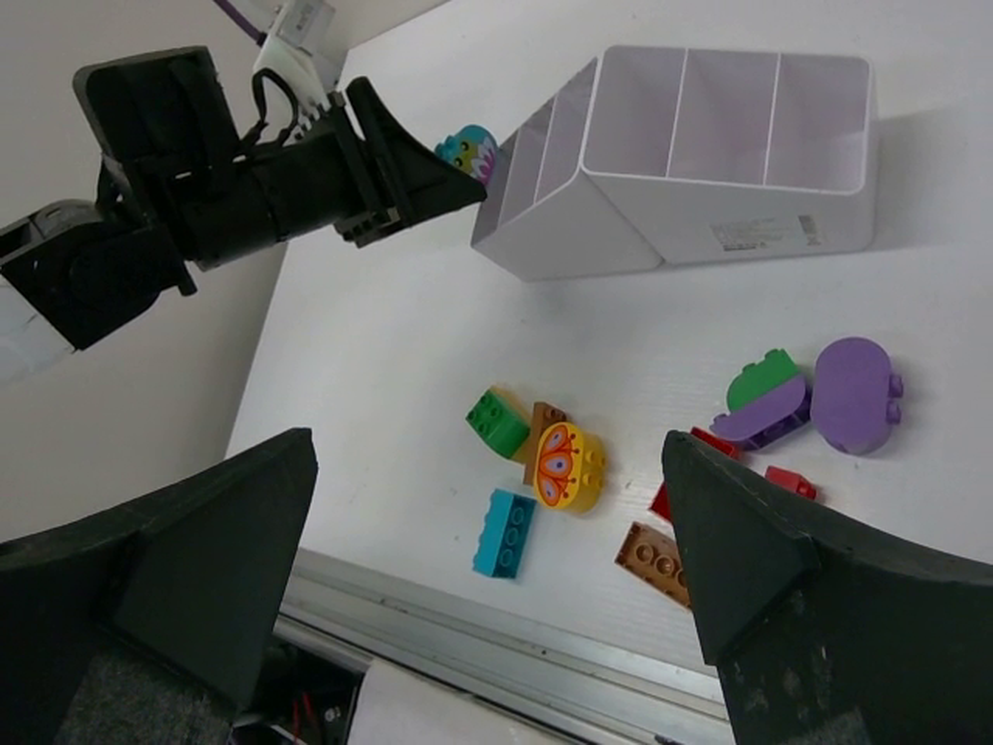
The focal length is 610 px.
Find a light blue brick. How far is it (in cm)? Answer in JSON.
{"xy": [512, 511], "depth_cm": 46.0}
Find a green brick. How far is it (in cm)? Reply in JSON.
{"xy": [494, 419], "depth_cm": 47.8}
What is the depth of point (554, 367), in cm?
50.7
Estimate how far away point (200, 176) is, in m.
0.340
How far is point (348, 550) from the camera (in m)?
0.585
